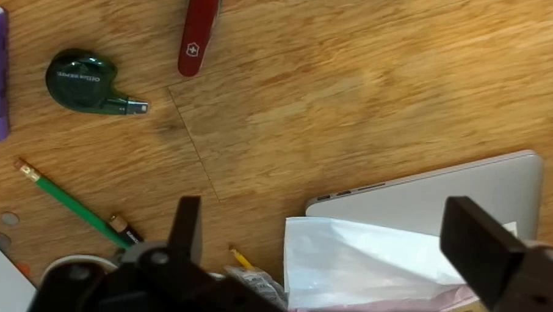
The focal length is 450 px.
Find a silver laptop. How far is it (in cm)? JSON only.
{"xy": [505, 190], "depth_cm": 41.7}
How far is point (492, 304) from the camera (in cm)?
13.2
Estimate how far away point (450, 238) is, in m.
0.155
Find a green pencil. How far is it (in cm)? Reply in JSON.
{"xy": [74, 203], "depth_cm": 44.8}
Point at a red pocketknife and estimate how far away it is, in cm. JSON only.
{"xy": [200, 19], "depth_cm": 32.0}
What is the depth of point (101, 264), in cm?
50.8
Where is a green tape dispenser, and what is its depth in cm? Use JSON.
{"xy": [83, 81], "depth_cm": 35.4}
